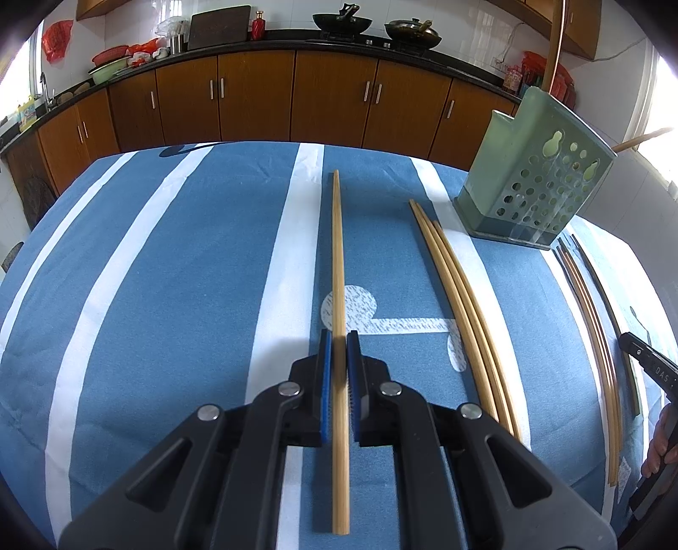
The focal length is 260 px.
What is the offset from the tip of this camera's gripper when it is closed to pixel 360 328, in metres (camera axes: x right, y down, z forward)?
(0.012, -0.006, 0.008)

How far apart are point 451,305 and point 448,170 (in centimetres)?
21.4

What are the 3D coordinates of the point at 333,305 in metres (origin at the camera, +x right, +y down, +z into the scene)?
(-0.003, 0.016, 0.141)

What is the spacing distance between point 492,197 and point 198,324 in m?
0.229

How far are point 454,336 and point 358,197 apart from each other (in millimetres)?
138

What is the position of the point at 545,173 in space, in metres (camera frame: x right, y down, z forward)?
(0.168, -0.084, 0.149)

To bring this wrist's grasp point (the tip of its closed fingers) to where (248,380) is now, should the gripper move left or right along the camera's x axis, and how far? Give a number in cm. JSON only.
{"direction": "left", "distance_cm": 4.2}

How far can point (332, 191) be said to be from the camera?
0.217 m

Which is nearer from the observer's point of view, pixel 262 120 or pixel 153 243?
pixel 153 243

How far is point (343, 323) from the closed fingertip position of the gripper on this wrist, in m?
0.011

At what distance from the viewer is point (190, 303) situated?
132mm

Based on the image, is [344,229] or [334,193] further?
[334,193]

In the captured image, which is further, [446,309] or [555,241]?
[555,241]

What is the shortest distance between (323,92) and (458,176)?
3.481 feet

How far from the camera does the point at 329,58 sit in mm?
867

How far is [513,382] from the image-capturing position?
0.125 meters

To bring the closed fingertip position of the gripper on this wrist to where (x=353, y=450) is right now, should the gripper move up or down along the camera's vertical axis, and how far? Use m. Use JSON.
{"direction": "down", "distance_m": 0.043}

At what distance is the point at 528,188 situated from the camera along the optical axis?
0.542ft

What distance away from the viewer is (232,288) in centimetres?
14.3

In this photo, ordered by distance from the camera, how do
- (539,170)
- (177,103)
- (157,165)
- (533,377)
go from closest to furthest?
(533,377)
(539,170)
(157,165)
(177,103)

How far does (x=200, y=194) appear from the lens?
19.5cm

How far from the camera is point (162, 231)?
0.164 m

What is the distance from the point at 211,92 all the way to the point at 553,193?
1.402m

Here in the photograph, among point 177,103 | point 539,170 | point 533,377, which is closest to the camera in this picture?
point 533,377

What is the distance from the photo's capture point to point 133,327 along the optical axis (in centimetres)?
11.5

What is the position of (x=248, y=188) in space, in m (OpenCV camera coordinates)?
(-0.078, -0.075, 0.206)

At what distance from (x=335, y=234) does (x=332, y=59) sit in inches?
46.47
